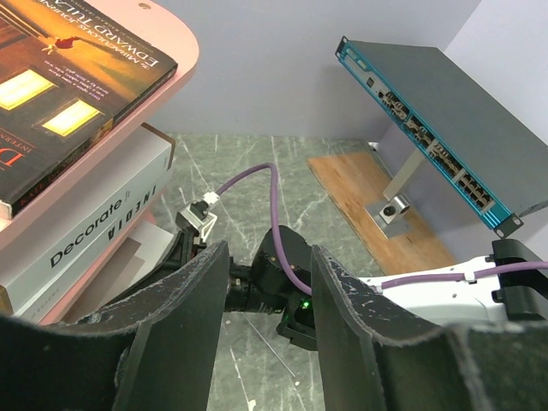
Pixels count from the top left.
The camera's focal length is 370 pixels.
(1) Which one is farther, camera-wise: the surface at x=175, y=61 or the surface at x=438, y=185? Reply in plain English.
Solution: The surface at x=438, y=185 is further away.
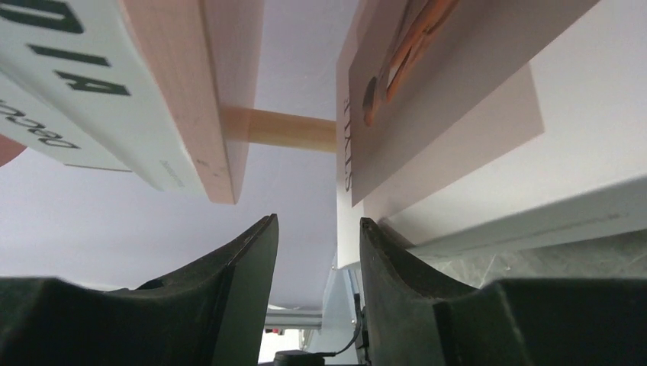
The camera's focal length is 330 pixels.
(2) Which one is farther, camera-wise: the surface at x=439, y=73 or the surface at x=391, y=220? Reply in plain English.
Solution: The surface at x=391, y=220 is further away.
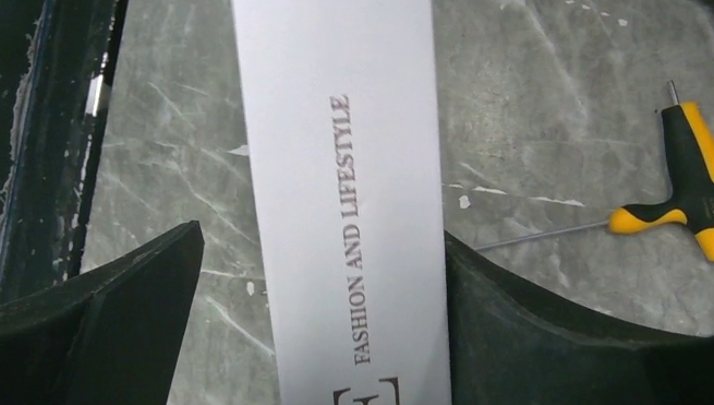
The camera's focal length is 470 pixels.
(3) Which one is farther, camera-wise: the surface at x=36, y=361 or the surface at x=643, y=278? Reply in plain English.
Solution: The surface at x=643, y=278 is further away.
